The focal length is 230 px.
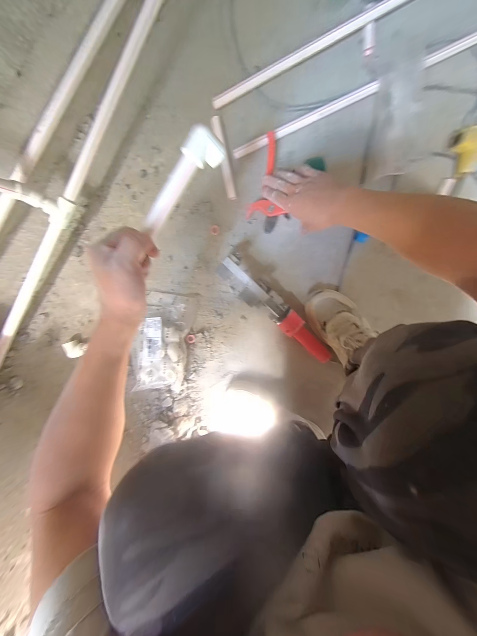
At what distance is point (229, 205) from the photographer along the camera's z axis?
0.537 m

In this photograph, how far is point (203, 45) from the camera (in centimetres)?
49.1

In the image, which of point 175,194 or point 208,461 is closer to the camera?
point 208,461

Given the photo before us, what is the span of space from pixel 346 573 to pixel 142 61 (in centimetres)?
84.2

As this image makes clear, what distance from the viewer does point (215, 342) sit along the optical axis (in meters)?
0.577

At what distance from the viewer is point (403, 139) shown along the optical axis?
475 millimetres

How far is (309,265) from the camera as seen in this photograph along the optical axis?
1.827 feet

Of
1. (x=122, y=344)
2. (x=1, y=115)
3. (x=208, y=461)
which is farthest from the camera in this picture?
(x=1, y=115)

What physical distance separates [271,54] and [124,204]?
1.554ft

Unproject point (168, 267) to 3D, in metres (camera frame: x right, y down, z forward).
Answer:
(-0.171, -0.123, 0.549)

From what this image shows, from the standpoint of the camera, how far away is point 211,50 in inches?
19.42

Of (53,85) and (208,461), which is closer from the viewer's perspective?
(208,461)

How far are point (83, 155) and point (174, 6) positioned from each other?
377 mm

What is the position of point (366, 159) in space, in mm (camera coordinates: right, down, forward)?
(299, -369, 526)

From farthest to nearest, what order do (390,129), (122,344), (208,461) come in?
(390,129) > (122,344) > (208,461)

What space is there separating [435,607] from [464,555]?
0.035 m

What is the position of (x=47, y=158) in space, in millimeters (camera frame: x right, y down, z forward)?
(-383, -321, 453)

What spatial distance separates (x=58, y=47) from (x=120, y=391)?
534 mm

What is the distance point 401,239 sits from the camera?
0.971ft

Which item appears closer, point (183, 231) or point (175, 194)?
point (175, 194)

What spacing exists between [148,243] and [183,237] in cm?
28.9

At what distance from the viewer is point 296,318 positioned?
50.0 centimetres

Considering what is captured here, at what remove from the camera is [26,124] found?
0.384 meters
